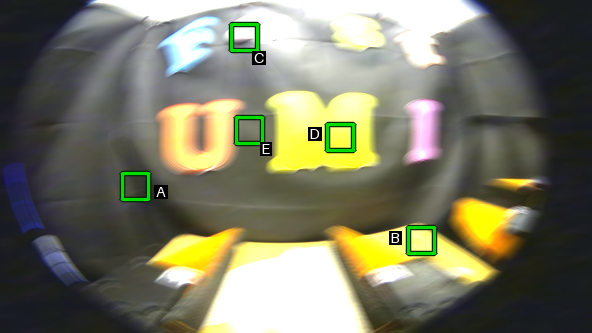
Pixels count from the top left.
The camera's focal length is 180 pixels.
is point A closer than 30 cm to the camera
no
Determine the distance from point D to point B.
Around 60.2 cm.
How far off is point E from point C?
About 47.7 cm.
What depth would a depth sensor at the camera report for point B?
It's 54.8 cm away.
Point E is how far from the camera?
It's roughly 58.5 cm from the lens.
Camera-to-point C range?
Somewhere near 53.7 cm.
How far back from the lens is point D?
Somewhere near 59.8 cm.
